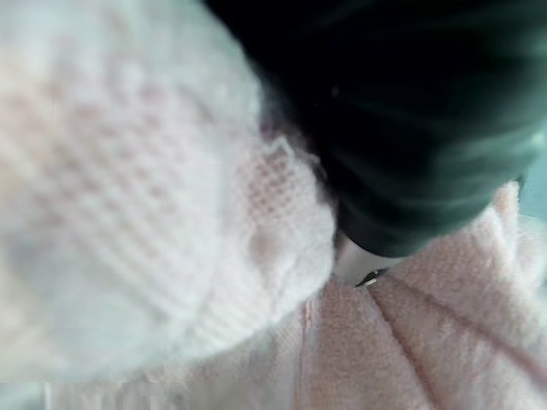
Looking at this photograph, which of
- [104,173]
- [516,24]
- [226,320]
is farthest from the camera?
[226,320]

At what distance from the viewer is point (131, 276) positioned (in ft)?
0.208

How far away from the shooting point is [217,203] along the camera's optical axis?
71 mm

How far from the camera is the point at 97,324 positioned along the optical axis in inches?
2.45

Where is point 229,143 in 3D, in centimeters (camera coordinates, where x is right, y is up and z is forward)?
(-1.3, 2.0, 6.9)

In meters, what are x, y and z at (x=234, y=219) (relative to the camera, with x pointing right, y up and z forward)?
(-0.013, 0.001, 0.076)

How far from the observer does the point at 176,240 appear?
0.066m

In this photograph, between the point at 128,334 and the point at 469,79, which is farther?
the point at 128,334

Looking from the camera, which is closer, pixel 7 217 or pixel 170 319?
pixel 7 217

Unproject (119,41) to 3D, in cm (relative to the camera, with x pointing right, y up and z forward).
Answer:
(-3.1, 3.5, 5.1)

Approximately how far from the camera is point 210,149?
2.59 inches

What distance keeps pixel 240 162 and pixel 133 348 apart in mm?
55

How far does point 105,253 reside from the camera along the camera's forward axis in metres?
0.061

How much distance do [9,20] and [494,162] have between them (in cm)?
8.8

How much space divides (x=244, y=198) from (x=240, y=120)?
21 millimetres

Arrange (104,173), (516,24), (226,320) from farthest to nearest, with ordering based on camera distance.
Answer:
(226,320) > (104,173) > (516,24)

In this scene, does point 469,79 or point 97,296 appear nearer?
point 469,79

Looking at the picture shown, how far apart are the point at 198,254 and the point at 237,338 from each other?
33 millimetres

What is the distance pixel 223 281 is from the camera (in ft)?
0.255

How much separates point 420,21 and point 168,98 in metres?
0.048

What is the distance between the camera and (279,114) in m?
0.071

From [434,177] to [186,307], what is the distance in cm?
6.6

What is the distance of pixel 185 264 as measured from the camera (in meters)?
0.068
